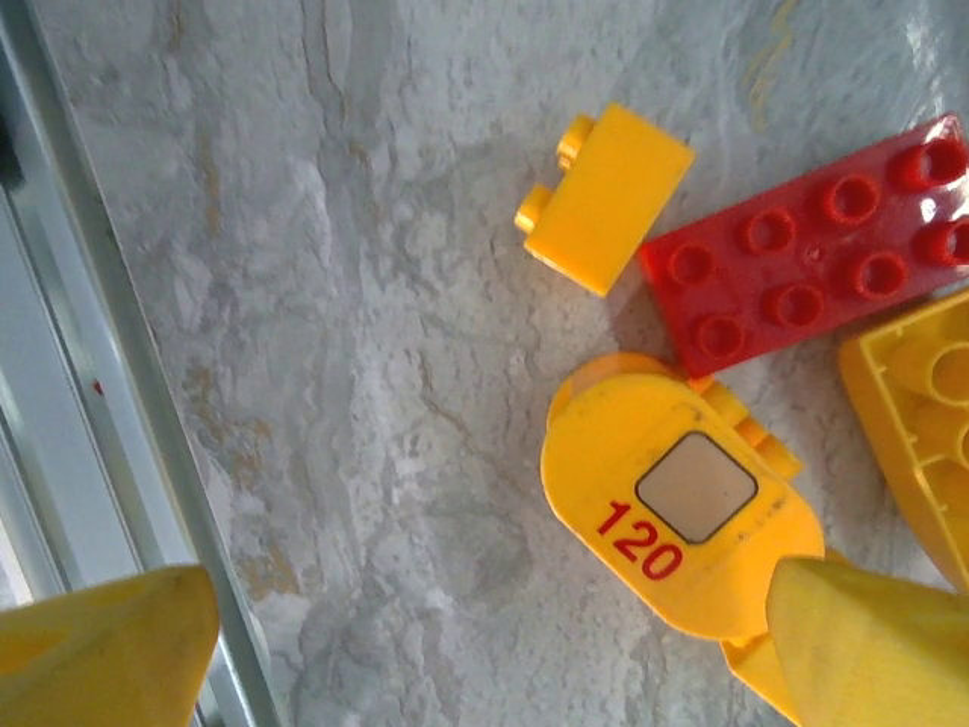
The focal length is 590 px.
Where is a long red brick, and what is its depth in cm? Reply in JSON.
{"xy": [803, 258], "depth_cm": 11.8}
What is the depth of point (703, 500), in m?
0.12
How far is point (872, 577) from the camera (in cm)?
8.1
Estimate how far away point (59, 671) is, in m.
0.06
